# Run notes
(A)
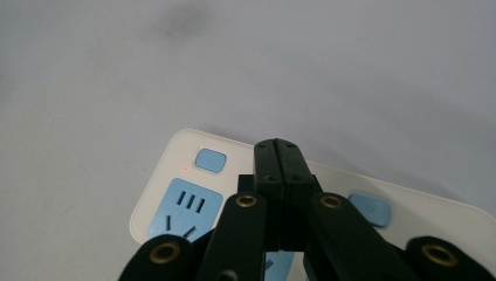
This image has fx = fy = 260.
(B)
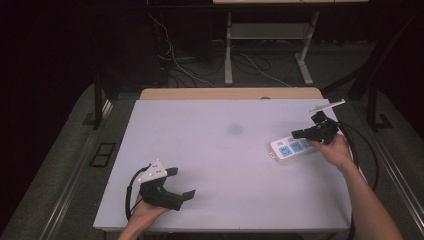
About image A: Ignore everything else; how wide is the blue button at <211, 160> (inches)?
0.4
